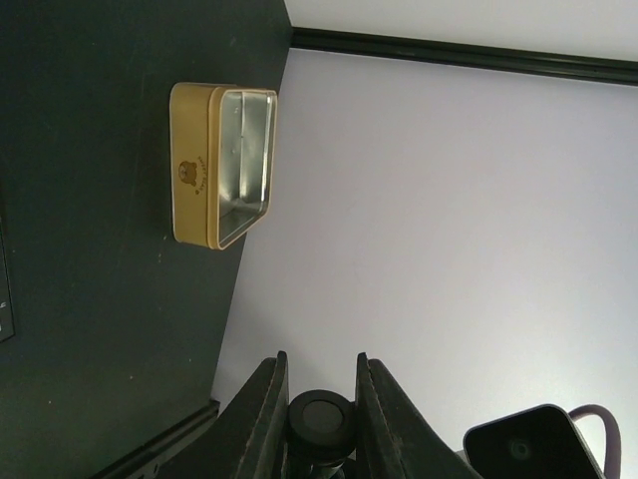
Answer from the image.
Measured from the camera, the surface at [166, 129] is 40.6 centimetres away.
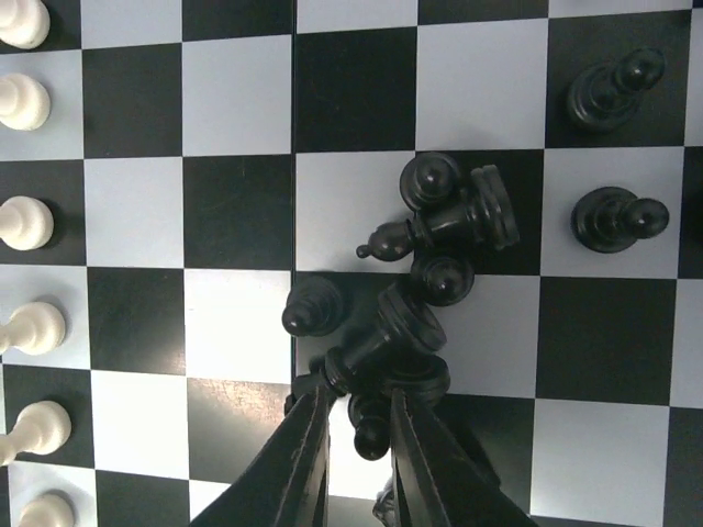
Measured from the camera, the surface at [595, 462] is 10.8 centimetres away.
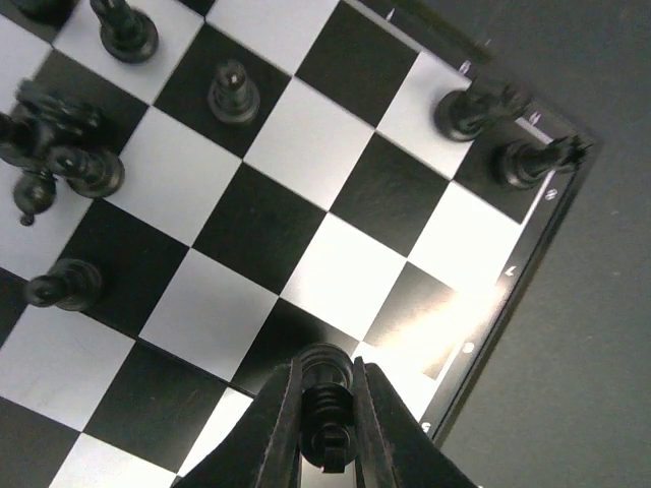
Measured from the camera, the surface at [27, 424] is 11.6 centimetres away.
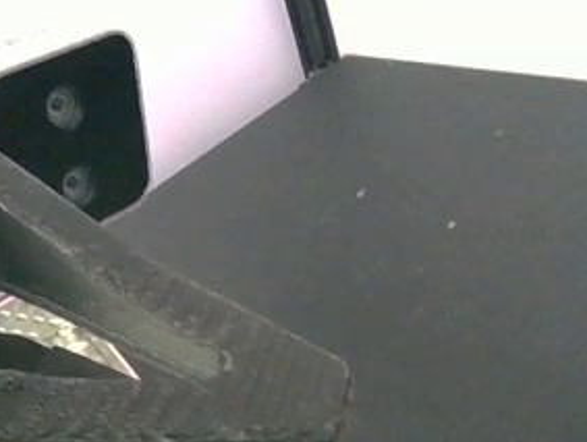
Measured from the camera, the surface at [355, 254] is 55.3 centimetres away.
